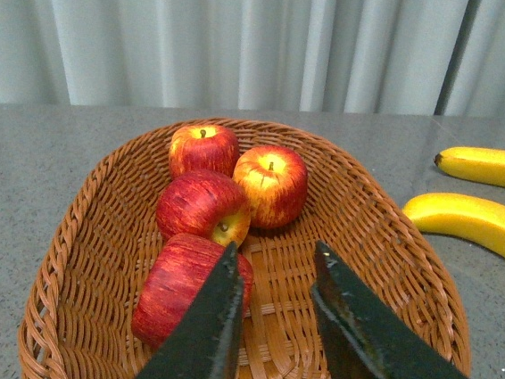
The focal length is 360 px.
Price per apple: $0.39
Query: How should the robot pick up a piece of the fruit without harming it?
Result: Grip gently to avoid bruising.
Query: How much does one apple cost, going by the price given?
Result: One apple costs $0.39.
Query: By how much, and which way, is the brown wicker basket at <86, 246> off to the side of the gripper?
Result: 11.3 cm to the left
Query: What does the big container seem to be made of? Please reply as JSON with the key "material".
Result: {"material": "wicker"}
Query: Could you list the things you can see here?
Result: I can see a woven basket holding red apples, some yellow bananas on a grey surface, and a dark gripper at the front.
